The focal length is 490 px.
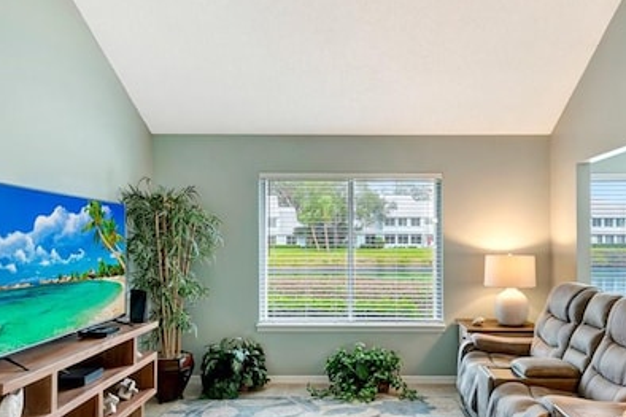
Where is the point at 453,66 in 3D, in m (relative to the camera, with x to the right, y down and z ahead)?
(1.12, -1.12, 3.85)

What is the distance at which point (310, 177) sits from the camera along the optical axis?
15.7ft

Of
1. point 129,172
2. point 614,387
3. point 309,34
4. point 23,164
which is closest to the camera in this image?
point 614,387

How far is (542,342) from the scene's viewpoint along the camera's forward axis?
3440mm

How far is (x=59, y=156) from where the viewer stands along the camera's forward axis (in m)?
3.51

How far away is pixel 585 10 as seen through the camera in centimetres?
330

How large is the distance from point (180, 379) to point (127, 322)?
2.60ft

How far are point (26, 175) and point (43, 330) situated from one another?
1.00 metres

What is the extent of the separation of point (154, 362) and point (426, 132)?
3.11m

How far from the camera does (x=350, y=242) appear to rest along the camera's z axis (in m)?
4.77

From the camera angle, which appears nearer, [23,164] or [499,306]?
[23,164]

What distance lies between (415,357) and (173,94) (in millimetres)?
3242

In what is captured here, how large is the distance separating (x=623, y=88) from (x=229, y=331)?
3854 millimetres

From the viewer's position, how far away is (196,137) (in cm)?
490

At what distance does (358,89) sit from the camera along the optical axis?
13.7 ft

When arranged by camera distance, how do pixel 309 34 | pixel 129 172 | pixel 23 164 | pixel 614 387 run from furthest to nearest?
pixel 129 172 > pixel 309 34 > pixel 23 164 > pixel 614 387

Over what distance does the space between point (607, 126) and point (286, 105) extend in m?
2.59

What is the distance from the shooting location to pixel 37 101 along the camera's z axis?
3.29 metres

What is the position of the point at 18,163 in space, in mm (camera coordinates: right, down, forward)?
(-1741, -257, 3098)

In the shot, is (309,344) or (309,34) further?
(309,344)

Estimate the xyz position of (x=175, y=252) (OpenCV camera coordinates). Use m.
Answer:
(-1.15, 0.38, 4.24)

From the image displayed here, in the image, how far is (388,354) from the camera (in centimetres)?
433

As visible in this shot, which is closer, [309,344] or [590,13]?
[590,13]
